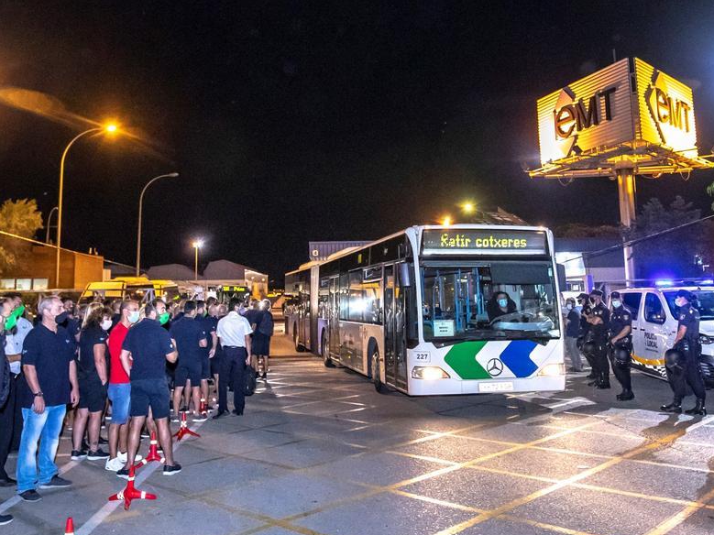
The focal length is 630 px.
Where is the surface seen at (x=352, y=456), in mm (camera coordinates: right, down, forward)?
(-53, 2358, 7853)

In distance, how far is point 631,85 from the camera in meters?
30.7

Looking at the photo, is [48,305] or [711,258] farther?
[711,258]

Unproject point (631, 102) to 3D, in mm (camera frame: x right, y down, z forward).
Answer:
(13379, -8059, 30740)

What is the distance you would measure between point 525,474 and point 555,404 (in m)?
5.02

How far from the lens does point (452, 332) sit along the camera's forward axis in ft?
33.5

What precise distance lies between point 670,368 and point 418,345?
4.26 meters

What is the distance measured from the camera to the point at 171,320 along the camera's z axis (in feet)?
41.6

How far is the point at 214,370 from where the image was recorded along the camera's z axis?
473 inches

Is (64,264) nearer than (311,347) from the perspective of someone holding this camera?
No

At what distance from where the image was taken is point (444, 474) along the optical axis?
697 cm

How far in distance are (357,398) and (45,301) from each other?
23.9 ft

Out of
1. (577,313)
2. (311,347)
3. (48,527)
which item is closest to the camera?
(48,527)

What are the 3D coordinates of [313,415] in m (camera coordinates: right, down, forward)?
(-0.75, 2.55, 10.88)

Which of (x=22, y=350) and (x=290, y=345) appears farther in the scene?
(x=290, y=345)

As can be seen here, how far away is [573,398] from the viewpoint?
40.1 ft

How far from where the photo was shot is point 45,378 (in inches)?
257

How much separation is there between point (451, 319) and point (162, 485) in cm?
526

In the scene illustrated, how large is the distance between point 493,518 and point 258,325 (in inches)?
408

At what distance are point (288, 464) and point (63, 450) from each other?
11.2 ft

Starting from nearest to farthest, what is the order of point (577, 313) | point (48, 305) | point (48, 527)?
point (48, 527)
point (48, 305)
point (577, 313)

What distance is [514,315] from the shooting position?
10423 millimetres

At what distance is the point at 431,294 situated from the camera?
10.4m
